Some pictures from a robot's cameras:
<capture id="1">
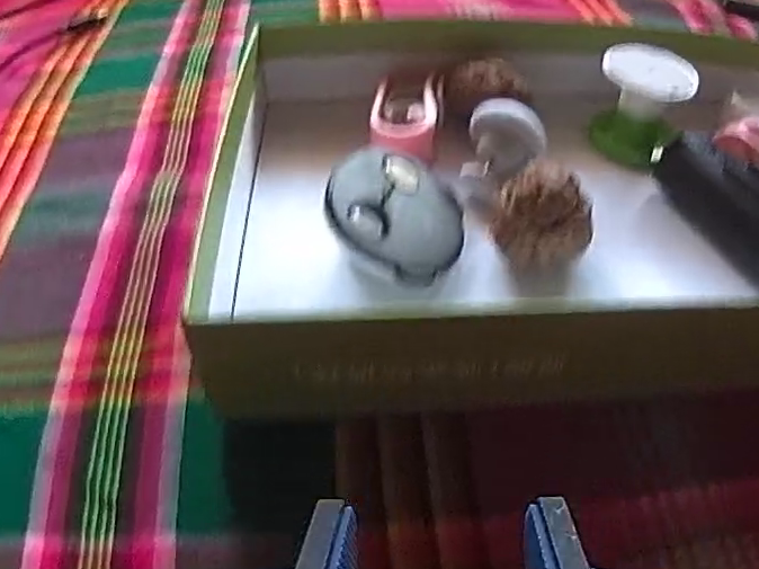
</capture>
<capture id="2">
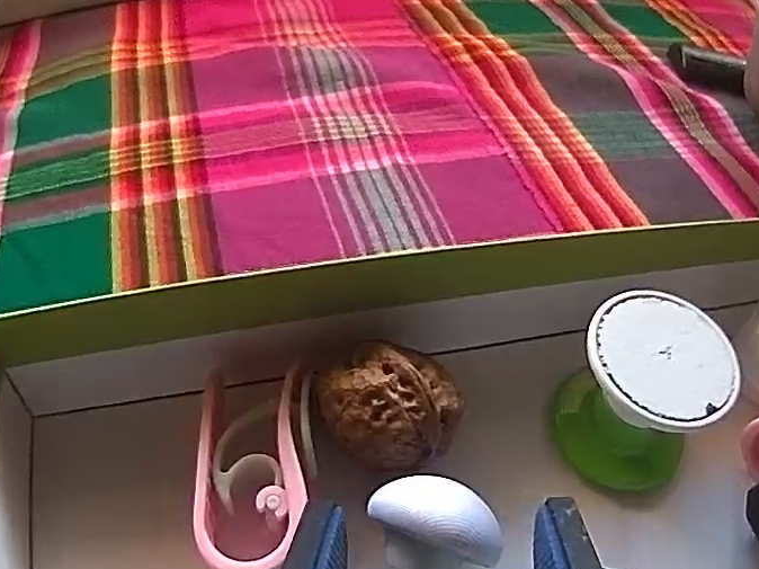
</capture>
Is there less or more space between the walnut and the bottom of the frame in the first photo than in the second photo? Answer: more
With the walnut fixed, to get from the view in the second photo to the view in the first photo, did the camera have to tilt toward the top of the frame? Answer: no
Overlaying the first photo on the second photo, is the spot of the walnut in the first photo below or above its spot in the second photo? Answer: above
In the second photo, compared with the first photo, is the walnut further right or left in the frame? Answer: left
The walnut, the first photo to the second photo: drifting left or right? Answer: left
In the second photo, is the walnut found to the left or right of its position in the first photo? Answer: left
